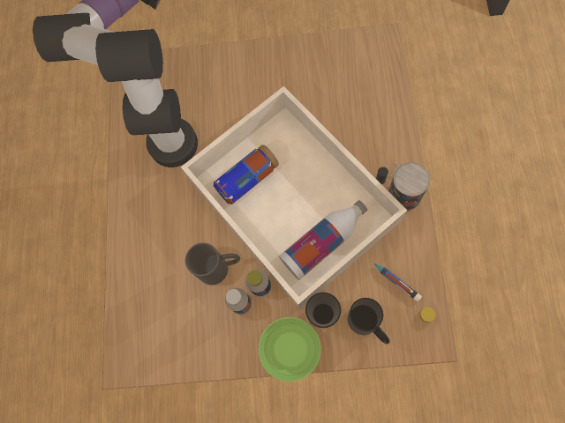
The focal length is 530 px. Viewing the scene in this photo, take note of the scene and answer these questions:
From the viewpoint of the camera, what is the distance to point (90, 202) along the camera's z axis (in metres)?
1.930

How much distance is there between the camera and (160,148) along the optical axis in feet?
4.001

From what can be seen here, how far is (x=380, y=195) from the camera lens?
1.144m

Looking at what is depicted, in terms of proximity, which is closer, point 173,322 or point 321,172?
point 173,322

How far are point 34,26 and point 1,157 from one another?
1.154 metres

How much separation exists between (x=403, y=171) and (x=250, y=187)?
0.334m

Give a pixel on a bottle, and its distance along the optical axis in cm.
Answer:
[258, 283], 104.3 cm

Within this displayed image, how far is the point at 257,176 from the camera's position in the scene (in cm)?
117.4

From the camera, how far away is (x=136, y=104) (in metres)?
1.052

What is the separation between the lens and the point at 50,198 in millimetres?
1946

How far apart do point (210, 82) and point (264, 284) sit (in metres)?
0.550

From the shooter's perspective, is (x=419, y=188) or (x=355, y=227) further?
(x=355, y=227)

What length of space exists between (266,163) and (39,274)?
112.1cm

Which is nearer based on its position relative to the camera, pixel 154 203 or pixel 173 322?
pixel 173 322

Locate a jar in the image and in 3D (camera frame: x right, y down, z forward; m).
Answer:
(245, 174), at (-0.081, -0.081, 1.164)

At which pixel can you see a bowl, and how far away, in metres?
(290, 349), 1.105 metres

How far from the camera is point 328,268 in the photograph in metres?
1.152

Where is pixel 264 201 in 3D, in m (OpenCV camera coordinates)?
(-0.041, -0.023, 1.209)

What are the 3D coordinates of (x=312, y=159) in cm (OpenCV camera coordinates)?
(7.1, -12.0, 123.1)

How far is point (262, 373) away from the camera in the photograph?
3.606 feet
